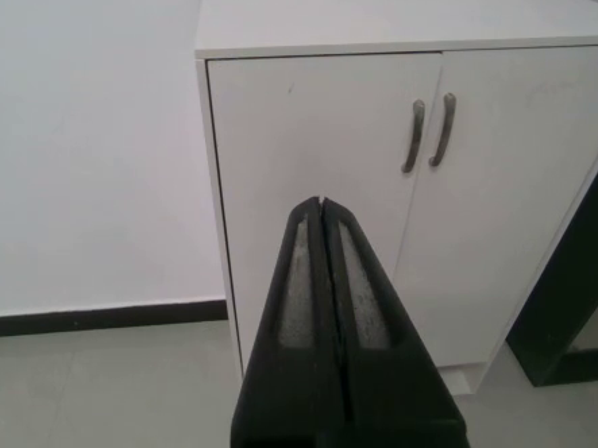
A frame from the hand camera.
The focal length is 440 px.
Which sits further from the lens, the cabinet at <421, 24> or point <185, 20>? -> point <185, 20>
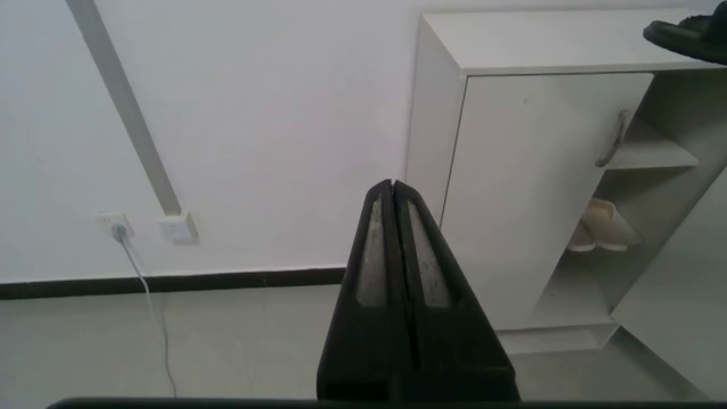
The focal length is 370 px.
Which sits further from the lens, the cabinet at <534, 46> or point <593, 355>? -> point <593, 355>
